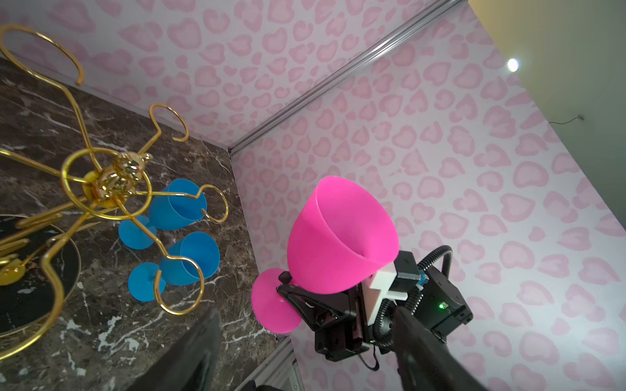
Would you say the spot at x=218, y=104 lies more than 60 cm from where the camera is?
Yes
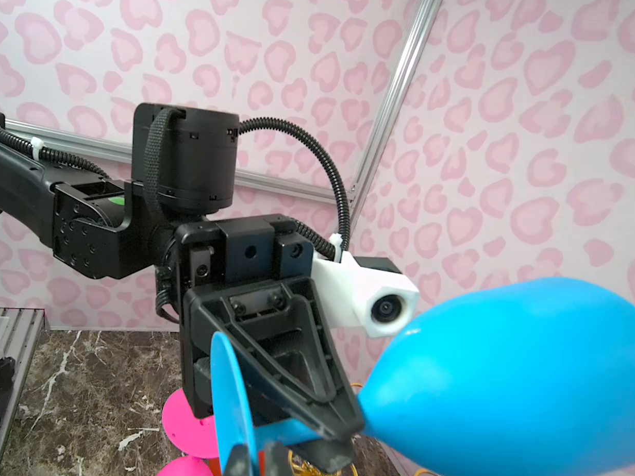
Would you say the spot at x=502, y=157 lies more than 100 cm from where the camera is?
No
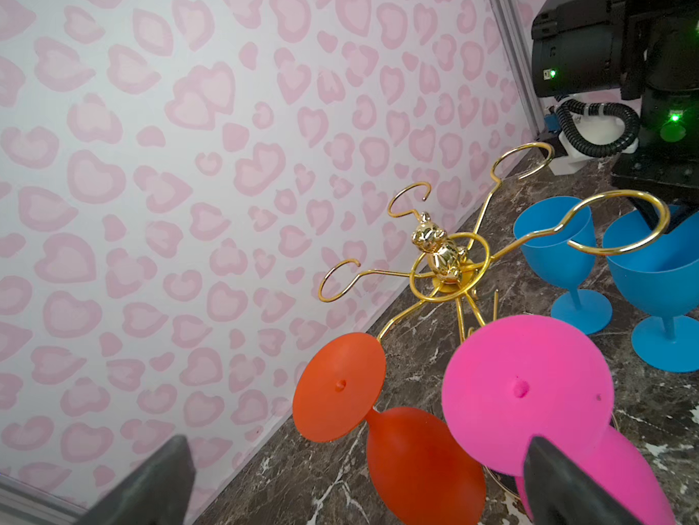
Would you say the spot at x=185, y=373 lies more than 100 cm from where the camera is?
No
